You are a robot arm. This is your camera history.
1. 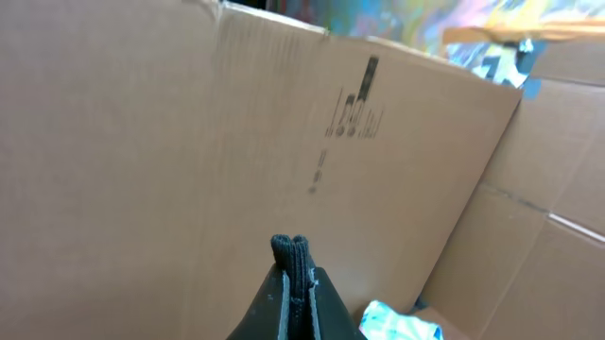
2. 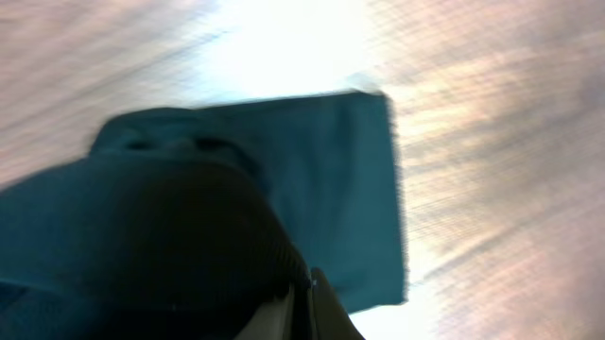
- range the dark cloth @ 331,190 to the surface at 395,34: 14.7cm
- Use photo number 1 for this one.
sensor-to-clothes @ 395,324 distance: 71.8cm
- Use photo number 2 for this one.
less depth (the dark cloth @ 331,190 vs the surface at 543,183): The dark cloth @ 331,190
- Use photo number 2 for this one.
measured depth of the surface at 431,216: 29.1cm
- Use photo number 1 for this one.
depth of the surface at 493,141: 84.2cm
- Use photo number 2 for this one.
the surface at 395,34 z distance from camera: 26.6cm
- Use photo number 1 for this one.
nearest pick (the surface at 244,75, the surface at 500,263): The surface at 244,75
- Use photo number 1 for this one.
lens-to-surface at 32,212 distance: 30.3cm
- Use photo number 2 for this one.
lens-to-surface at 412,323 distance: 30.1cm
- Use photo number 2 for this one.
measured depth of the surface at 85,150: 23.8cm
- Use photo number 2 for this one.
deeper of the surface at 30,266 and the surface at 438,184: The surface at 438,184
